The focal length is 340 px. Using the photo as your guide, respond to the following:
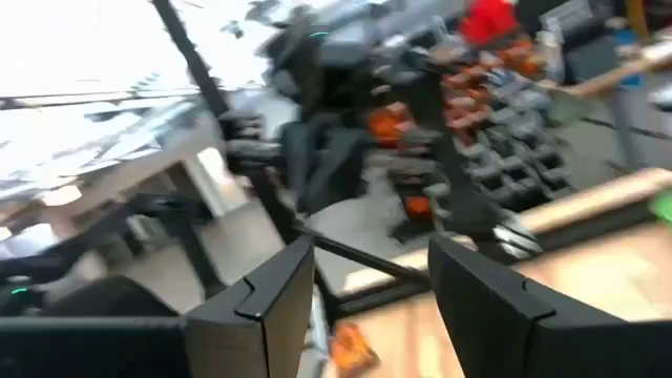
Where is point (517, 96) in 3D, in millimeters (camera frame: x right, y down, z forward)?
(1090, -578, 2043)

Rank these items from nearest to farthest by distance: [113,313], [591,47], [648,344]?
1. [648,344]
2. [113,313]
3. [591,47]

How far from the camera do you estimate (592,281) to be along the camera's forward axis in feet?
1.76

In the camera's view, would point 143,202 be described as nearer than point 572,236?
No

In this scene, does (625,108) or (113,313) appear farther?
(625,108)

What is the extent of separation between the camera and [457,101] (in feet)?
7.00

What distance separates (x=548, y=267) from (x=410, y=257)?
1.097 ft

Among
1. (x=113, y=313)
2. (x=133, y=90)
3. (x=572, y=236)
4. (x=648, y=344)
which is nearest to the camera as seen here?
(x=648, y=344)

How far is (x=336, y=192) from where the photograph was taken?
25.7 cm

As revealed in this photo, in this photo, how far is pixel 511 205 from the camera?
2208 mm

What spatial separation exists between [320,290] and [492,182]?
5.987ft

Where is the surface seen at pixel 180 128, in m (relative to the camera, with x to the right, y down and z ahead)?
(-2.174, -0.868, 4.673)

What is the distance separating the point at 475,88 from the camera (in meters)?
2.08

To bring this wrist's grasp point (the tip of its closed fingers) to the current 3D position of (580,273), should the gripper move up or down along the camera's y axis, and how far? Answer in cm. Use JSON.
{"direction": "down", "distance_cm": 11.9}

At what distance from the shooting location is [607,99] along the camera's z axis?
2162 millimetres

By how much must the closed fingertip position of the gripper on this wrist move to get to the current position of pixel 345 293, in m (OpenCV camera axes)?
(0.011, 0.234, 0.729)

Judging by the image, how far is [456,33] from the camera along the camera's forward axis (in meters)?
2.09

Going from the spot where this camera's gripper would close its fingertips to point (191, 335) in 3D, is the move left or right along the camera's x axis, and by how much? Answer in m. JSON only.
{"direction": "left", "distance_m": 0.026}

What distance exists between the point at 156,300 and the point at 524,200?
2122 millimetres

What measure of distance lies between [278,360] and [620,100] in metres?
2.81

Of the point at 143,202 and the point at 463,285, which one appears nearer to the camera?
the point at 463,285

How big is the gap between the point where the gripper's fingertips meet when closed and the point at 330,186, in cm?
14.0

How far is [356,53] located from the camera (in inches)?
10.69

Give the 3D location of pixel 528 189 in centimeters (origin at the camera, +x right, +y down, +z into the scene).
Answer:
(122.5, -1.2, 215.9)

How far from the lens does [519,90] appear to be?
2.03m

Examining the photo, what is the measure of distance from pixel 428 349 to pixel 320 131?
46.3 cm

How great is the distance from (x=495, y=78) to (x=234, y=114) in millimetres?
2114
